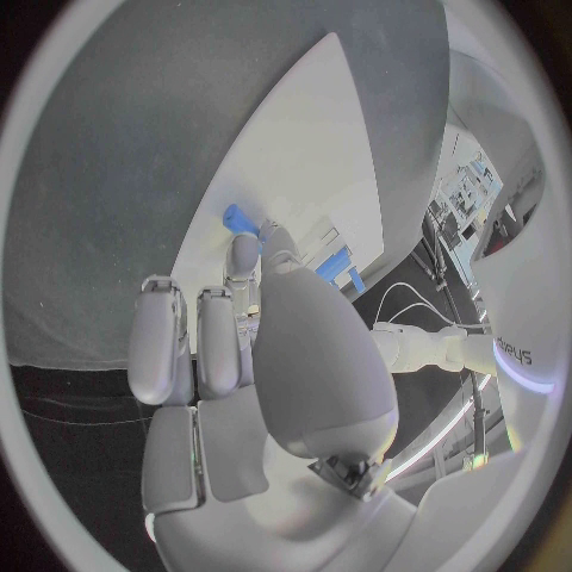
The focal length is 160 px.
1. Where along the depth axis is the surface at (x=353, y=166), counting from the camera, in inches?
Approx. 4.7 inches
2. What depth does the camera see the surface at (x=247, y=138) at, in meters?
Approx. 0.076 meters
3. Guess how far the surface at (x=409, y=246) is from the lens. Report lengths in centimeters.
Approx. 48.7 centimeters
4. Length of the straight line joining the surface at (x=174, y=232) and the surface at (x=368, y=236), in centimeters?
Approx. 27.4 centimeters
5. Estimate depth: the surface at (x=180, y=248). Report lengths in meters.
Approx. 0.115 meters
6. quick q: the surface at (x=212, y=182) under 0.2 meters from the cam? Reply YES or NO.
YES
